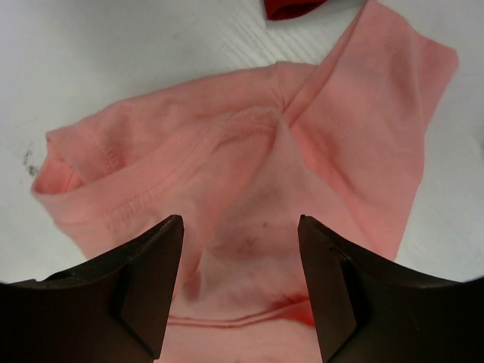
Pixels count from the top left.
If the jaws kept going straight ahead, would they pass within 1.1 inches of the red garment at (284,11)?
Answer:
No
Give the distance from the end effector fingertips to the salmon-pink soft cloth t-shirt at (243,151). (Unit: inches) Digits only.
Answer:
1.7
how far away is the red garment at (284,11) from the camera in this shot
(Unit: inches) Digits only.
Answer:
7.1
